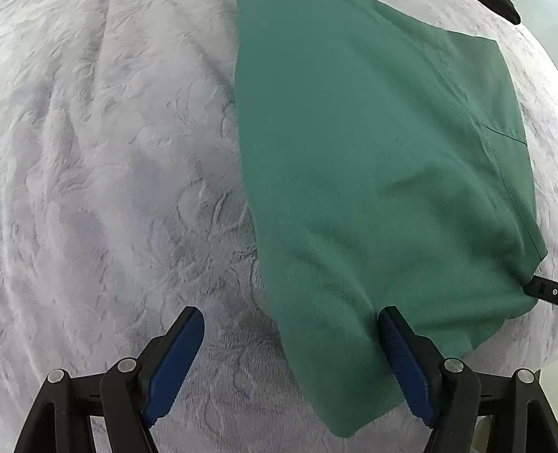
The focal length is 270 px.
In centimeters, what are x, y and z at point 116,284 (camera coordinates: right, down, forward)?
(-10.0, 3.4, 14.3)

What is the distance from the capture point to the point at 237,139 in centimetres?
17.9

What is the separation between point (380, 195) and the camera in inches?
5.28

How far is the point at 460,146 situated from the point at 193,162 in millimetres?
188

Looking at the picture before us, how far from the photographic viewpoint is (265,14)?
0.161 meters

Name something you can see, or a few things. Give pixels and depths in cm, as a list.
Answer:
- pale lilac plush bed cover (89,156): 16.1 cm
- large green garment (375,148): 13.8 cm

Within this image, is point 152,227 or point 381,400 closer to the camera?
point 381,400

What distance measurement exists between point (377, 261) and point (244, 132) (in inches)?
3.89

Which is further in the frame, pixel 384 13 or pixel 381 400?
pixel 384 13

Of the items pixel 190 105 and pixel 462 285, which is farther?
pixel 190 105

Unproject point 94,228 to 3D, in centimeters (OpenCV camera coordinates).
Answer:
(-12.1, 0.0, 15.0)

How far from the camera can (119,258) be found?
0.148 m

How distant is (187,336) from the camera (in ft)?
0.321

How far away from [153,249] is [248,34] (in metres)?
0.160

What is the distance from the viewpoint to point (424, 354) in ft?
0.241

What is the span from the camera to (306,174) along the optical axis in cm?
13.2

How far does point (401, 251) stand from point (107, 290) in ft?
0.566

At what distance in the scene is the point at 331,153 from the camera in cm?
13.4
